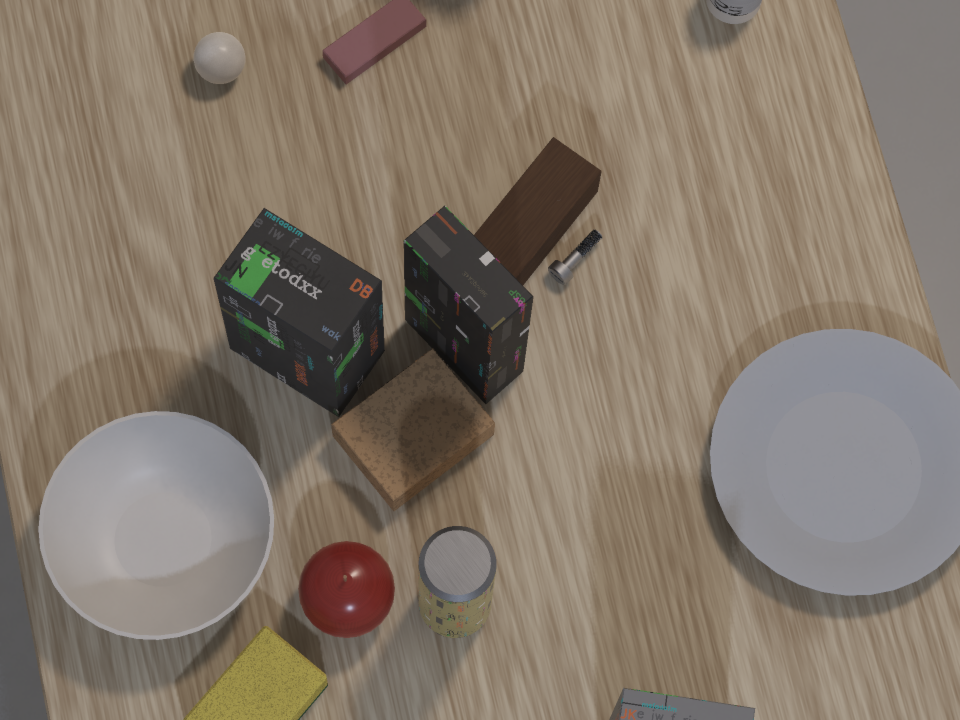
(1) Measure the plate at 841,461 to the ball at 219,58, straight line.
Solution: 0.56 meters.
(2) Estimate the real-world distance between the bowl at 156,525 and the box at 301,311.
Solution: 0.22 meters.
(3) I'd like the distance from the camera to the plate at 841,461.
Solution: 1.87 meters.
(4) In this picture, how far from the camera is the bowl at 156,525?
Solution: 1.84 meters.
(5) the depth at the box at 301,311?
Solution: 1.72 meters.
